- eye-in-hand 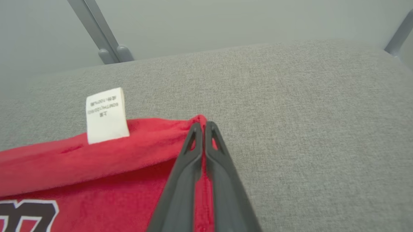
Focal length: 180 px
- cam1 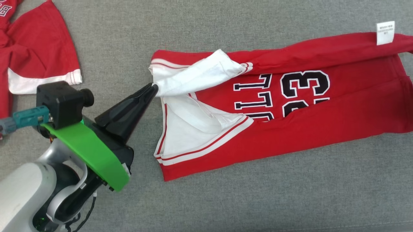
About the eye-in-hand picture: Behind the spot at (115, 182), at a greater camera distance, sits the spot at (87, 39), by four hundred seventeen millimetres.
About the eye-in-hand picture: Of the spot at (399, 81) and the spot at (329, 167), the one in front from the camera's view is the spot at (329, 167).
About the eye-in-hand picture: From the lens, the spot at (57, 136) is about one hundred ninety-seven millimetres away.
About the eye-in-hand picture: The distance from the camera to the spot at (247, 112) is one hundred ninety-seven millimetres.
